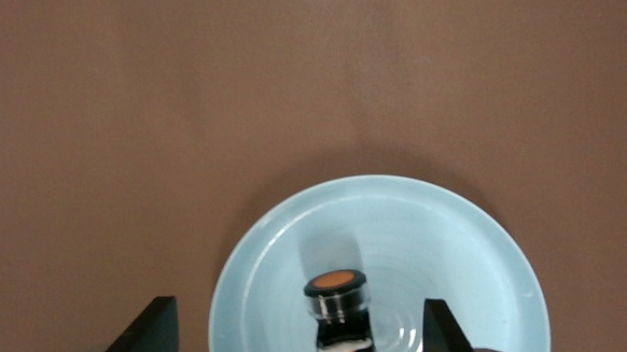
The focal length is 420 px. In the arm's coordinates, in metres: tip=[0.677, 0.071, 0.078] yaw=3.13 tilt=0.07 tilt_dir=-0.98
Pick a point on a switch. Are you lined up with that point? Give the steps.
Switch: at (338, 333)
Going straight down, the gripper lands at: (314, 265)
Gap right in the picture ≈ 0.013 m
Gap up in the picture ≈ -0.026 m
Picture right, in the arm's axes = (cos(yaw), sin(yaw)) = (cos(3.13), sin(3.13)) = (-1.000, 0.012)
Picture up, in the arm's axes = (-sin(yaw), cos(yaw)) = (-0.012, -1.000)
Move = gap right × picture right + gap up × picture up = 0.013 × (-1.000, 0.012) + (-0.026) × (-0.012, -1.000) = (-0.013, 0.026) m
New position = tip + move = (0.677, 0.071) + (-0.013, 0.026) = (0.664, 0.097) m
Length of the move = √((-0.013)² + 0.026²) = 0.029 m
Lined up (within 0.02 m)? 0.029 ≥ 0.02, so no
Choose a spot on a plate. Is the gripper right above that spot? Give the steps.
Plate: at (259, 333)
Going straight down, the gripper lands at: (314, 265)
Gap right in the picture ≈ -0.035 m
Gap up in the picture ≈ -0.040 m
Picture right, in the arm's axes = (cos(yaw), sin(yaw)) = (cos(3.13), sin(3.13)) = (-1.000, 0.012)
Picture up, in the arm's axes = (-sin(yaw), cos(yaw)) = (-0.012, -1.000)
Move = gap right × picture right + gap up × picture up = -0.035 × (-1.000, 0.012) + (-0.040) × (-0.012, -1.000) = (0.035, 0.040) m
New position = tip + move = (0.677, 0.071) + (0.035, 0.040) = (0.712, 0.111) m
Length of the move = √(0.035² + 0.040²) = 0.053 m
Lined up (within 0.02 m)? 0.053 ≥ 0.02, so no
